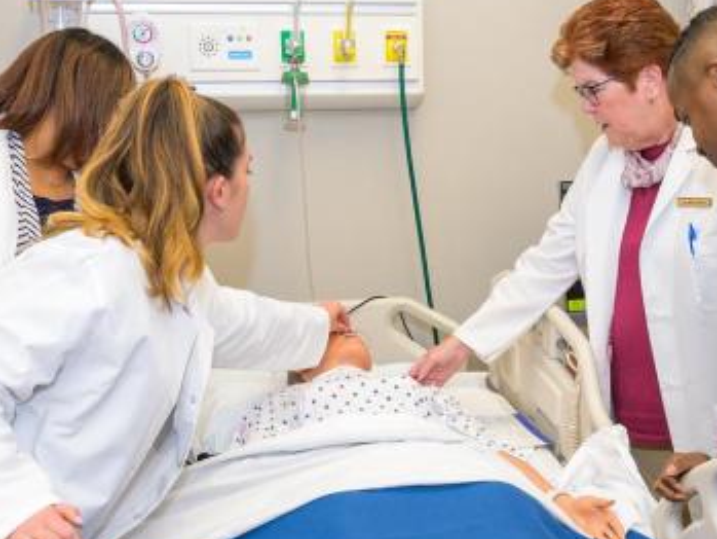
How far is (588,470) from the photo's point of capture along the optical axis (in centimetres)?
178

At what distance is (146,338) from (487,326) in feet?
3.30

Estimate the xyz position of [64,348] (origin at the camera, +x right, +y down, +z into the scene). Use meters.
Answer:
(-0.42, 0.11, 1.40)

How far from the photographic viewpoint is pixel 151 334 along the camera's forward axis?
152cm

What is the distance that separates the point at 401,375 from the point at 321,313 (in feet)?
0.84

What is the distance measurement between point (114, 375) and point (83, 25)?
1.30m

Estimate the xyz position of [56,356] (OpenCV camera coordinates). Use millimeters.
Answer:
(-434, 126, 1399)

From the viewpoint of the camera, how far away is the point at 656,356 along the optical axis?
200 cm

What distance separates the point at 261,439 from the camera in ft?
6.44

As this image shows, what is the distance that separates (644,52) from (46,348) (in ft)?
4.24

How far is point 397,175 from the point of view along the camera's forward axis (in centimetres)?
279

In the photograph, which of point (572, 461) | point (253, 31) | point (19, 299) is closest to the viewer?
point (19, 299)

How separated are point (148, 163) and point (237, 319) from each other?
0.66 m

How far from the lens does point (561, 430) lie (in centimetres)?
205

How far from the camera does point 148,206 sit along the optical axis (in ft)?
5.00

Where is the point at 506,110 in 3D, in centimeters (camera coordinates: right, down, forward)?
(43, -46, 281)

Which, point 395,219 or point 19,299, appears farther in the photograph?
point 395,219

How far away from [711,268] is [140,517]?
3.93 feet

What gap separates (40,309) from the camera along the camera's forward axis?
4.55 ft

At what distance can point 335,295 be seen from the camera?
2816 millimetres

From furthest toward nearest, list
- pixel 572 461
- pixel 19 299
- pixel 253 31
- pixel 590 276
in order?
pixel 253 31, pixel 590 276, pixel 572 461, pixel 19 299

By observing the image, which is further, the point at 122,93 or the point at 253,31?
the point at 253,31

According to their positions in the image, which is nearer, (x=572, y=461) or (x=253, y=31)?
(x=572, y=461)
